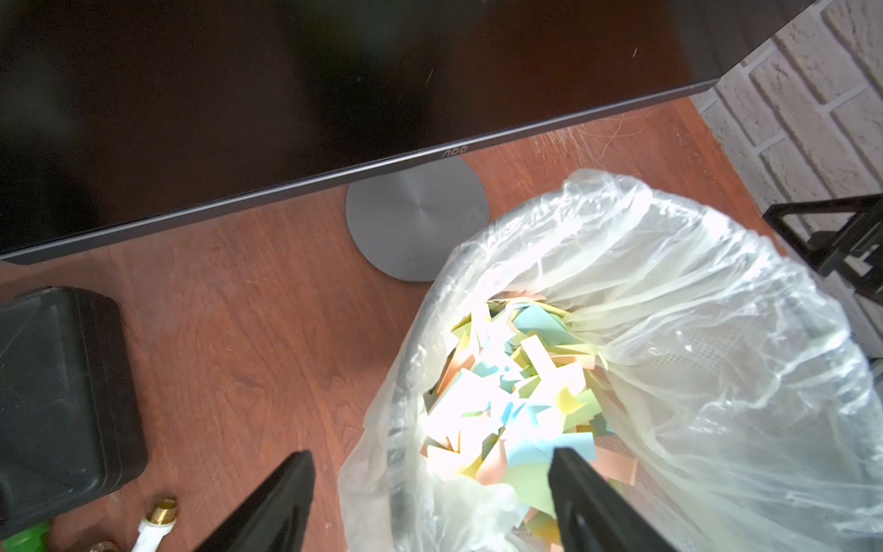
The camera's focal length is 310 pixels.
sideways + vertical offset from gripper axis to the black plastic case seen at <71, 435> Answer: 30.7 cm left, 13.9 cm down
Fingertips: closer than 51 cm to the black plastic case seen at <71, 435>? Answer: Yes
